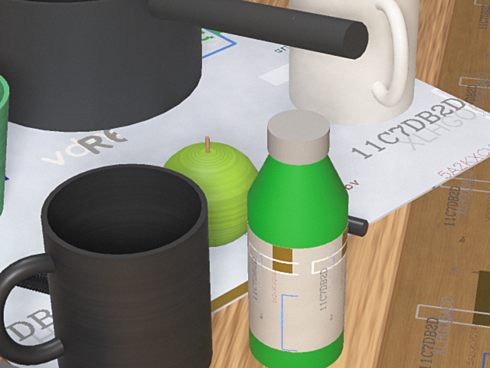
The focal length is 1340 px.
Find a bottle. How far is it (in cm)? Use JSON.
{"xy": [297, 247], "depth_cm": 65.0}
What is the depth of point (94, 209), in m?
0.695
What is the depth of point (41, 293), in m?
0.751
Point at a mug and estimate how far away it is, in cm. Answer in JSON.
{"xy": [365, 77], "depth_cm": 87.9}
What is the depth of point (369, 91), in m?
0.885
